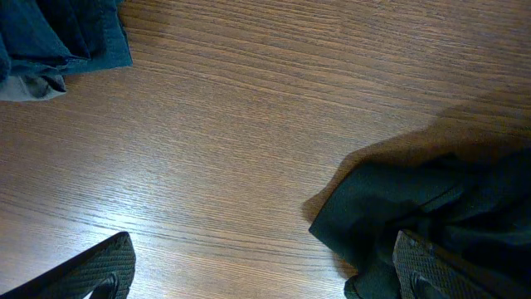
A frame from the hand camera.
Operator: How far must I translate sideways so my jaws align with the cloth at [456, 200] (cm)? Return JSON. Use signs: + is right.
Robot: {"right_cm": 14.2}
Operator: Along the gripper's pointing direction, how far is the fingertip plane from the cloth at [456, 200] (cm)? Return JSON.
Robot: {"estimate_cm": 9.2}
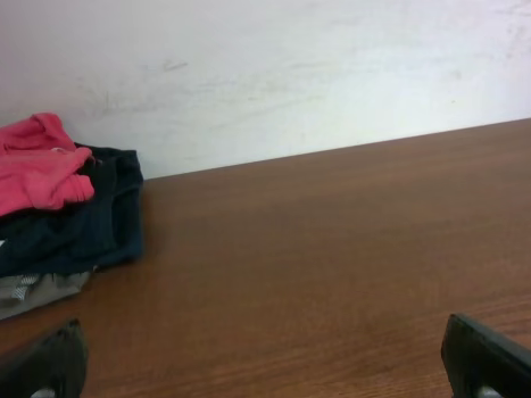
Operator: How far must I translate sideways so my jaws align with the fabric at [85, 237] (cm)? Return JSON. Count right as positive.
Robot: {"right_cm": -18.6}
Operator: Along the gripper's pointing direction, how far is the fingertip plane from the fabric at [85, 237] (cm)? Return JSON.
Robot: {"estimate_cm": 25.2}
